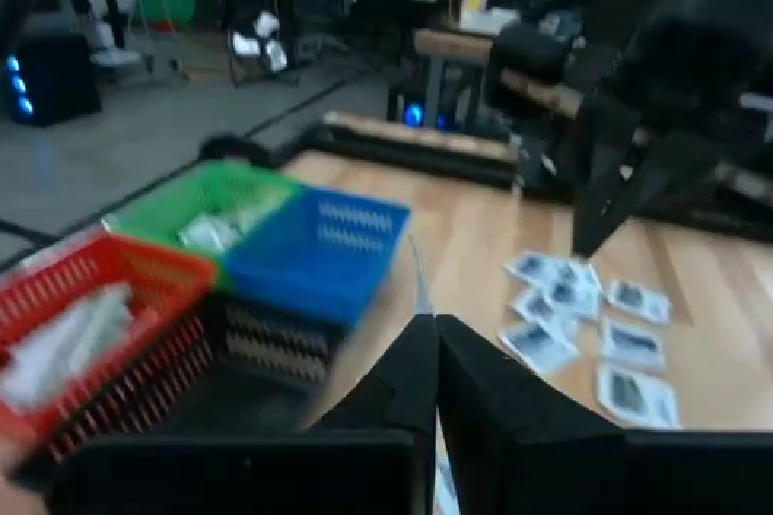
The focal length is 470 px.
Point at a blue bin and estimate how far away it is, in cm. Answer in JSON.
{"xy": [308, 266], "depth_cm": 45.0}
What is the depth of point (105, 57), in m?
3.501
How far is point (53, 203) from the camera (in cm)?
213.2
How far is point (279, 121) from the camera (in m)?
3.271
